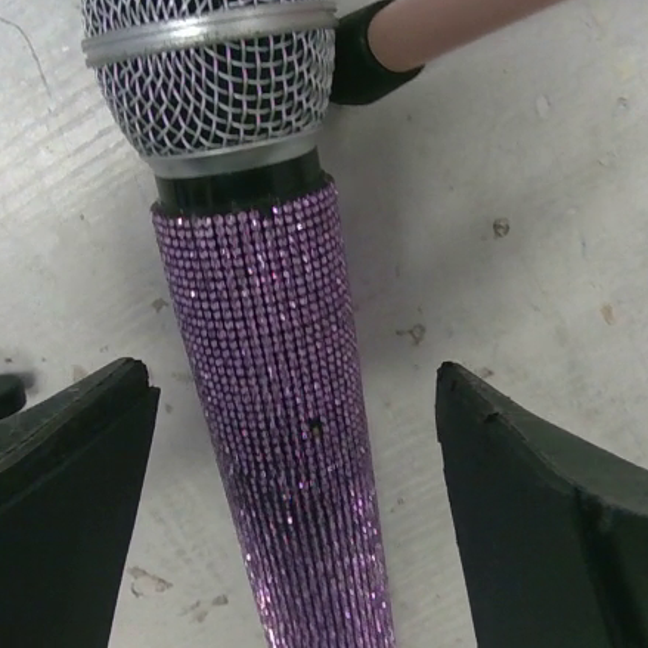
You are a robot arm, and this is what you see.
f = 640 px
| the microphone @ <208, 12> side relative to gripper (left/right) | left |
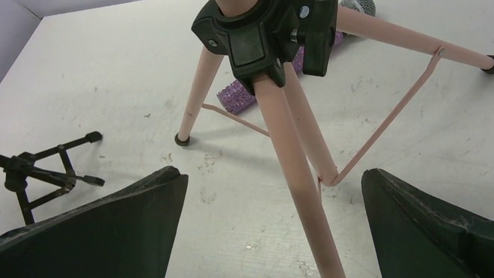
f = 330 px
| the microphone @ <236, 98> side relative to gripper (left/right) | left |
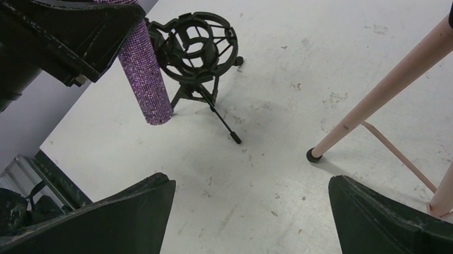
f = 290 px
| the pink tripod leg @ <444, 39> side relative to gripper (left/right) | right |
